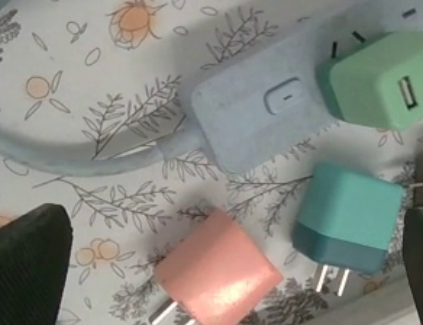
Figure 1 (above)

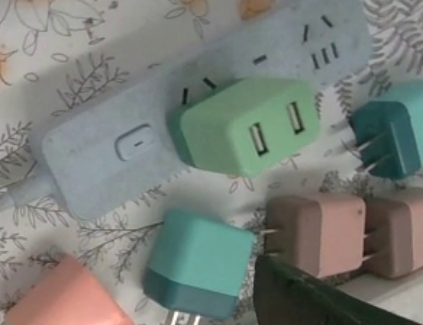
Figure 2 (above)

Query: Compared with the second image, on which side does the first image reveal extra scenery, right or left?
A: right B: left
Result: B
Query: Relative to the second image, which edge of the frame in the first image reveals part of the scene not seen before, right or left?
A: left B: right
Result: A
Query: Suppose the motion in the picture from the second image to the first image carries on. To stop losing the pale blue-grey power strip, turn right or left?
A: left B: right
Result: B
